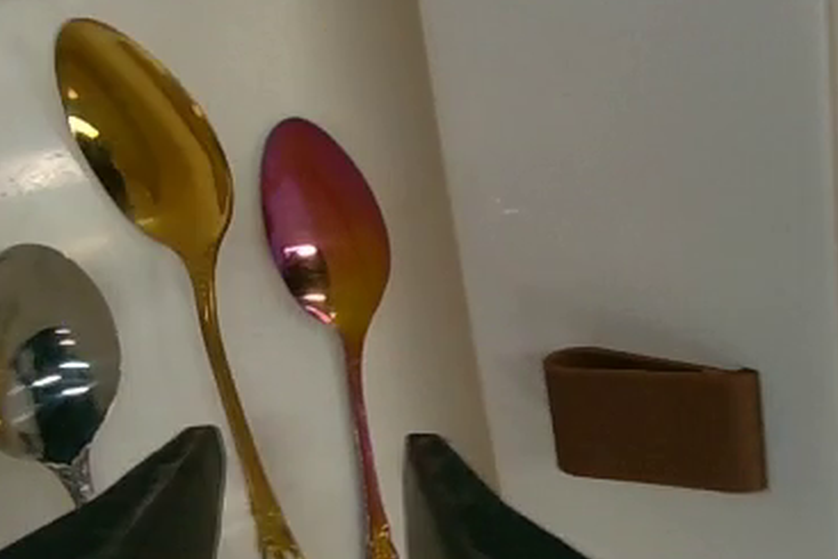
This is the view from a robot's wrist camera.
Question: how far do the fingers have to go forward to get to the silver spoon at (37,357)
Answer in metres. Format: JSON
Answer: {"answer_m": 0.030}

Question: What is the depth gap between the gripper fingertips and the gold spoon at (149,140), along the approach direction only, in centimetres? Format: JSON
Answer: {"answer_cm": 8.4}

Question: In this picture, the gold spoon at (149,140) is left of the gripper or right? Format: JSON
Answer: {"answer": "left"}

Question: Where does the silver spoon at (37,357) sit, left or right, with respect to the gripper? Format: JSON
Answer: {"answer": "left"}

